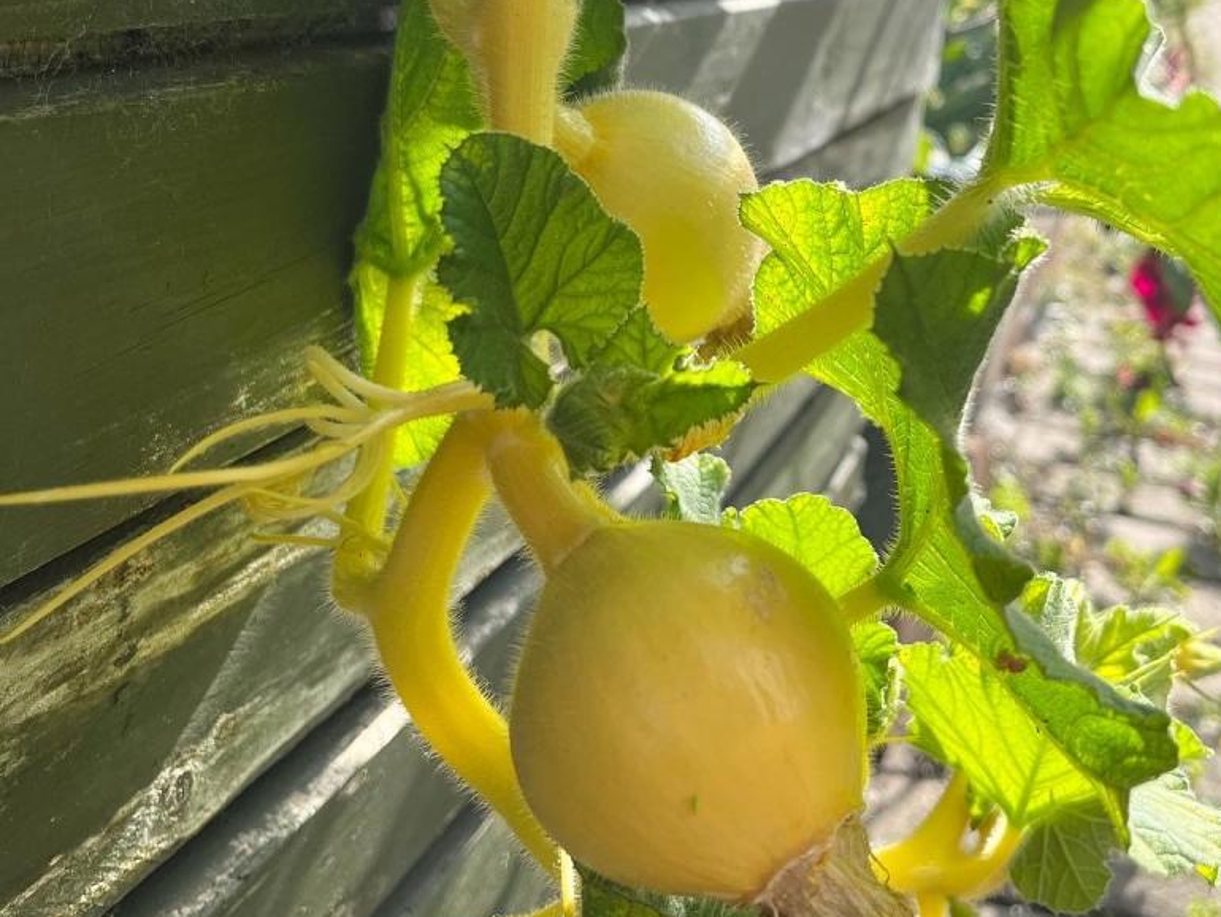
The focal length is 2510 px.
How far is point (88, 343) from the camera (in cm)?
57.9
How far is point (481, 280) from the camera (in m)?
0.491
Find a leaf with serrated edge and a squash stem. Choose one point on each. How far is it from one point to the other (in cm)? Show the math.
Leaf with serrated edge: at (1101, 49), depth ≈ 45.3 cm
Squash stem: at (432, 636), depth ≈ 53.1 cm
Difference in the image plane ≈ 17.5 cm
Depth difference = 53.1 - 45.3 = 7.8 cm
Total distance = sqrt(difference in the image plane^2 + depth difference^2) = sqrt(17.5^2 + 7.8^2) = 19.2 cm
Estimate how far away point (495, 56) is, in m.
0.527
